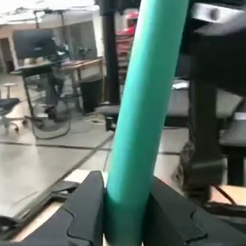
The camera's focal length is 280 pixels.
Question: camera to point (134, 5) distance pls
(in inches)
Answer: 38.3 in

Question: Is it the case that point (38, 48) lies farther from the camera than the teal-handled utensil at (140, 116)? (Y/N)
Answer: Y

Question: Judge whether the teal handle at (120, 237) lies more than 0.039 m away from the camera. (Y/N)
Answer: Y

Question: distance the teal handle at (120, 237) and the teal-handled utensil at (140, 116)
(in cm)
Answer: 3.7 cm

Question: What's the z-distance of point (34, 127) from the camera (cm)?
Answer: 445.9 cm

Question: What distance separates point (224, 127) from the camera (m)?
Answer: 0.871 m

